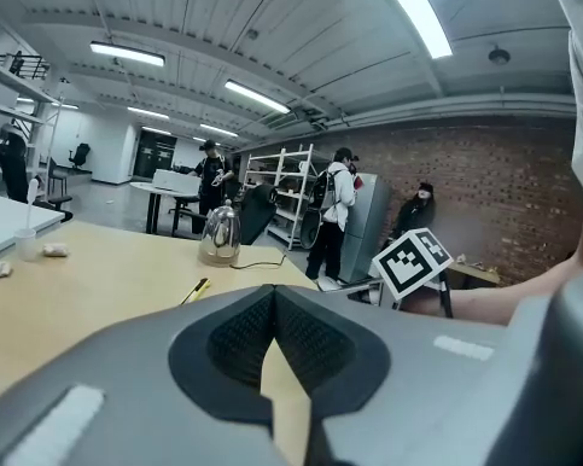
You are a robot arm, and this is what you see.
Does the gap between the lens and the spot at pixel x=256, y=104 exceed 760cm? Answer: No.
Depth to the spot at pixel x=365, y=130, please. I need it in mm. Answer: 2799mm.
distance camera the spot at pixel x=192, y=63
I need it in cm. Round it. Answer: 187cm.
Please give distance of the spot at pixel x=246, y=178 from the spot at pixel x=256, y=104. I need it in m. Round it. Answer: 1.90m.
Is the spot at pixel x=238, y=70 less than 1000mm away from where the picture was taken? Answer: No.
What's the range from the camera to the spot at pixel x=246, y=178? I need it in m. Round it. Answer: 4.56m.
